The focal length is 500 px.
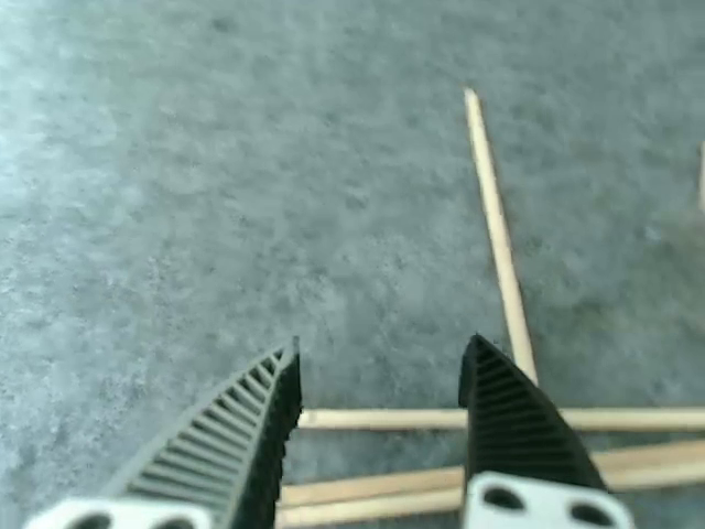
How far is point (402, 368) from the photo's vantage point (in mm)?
180

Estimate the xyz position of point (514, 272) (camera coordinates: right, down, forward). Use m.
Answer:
(0.063, 0.004, 0.184)

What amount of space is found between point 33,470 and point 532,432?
16.9 centimetres

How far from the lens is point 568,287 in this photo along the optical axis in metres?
0.182

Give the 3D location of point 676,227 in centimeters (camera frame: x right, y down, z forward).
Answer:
(12.4, -1.3, 18.7)

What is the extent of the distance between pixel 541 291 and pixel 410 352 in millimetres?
52

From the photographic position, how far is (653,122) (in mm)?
205

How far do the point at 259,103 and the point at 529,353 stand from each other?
0.150 m

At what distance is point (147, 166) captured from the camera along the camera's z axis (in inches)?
8.19

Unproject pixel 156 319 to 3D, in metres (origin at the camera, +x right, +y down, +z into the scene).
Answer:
(-0.070, 0.021, 0.187)

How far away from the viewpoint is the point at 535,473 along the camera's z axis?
82 mm

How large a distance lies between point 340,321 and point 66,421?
103 mm

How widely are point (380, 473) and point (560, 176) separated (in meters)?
0.130

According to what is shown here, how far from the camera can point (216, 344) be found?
0.184 m

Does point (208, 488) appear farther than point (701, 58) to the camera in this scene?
No

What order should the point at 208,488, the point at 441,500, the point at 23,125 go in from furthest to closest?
the point at 23,125, the point at 441,500, the point at 208,488

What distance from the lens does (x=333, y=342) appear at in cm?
18.4

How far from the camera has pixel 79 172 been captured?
208 mm

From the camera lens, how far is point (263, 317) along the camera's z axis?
18.7 cm

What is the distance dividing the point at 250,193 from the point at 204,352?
6.5 centimetres

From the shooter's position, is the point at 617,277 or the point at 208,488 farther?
the point at 617,277

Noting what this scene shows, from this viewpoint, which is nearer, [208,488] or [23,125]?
[208,488]

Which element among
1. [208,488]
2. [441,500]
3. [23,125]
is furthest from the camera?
[23,125]
